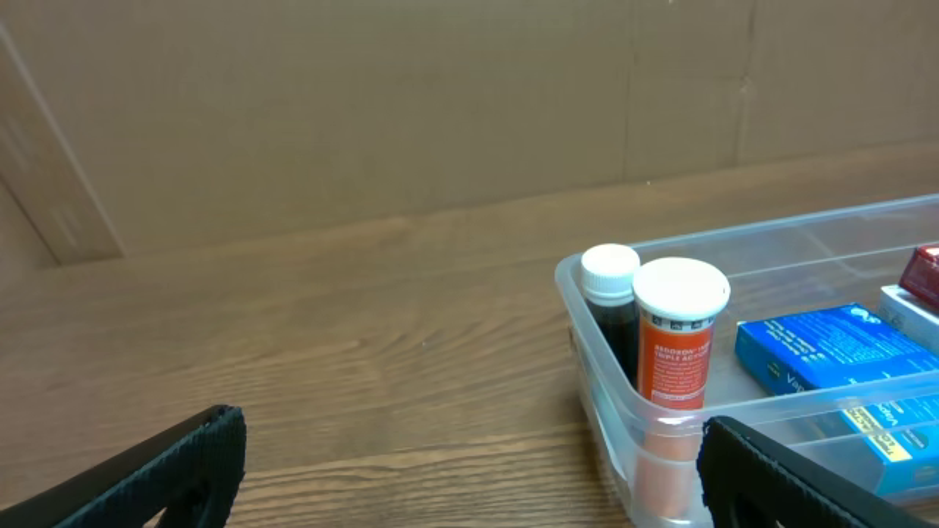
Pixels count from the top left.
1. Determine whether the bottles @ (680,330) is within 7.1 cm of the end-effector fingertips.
No
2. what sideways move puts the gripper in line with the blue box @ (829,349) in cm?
That's 20.7 cm right.
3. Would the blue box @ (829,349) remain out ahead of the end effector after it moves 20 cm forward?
No
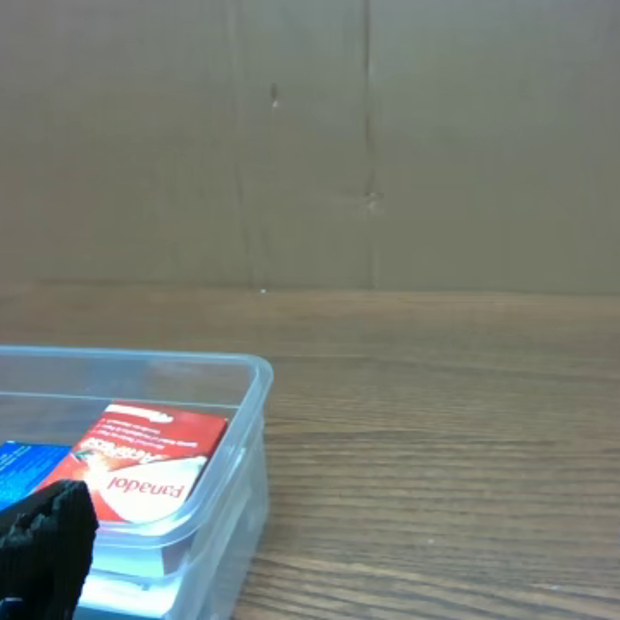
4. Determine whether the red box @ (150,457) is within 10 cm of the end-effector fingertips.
No
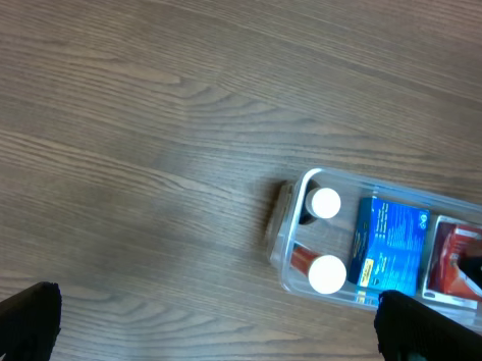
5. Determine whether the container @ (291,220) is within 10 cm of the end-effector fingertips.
No
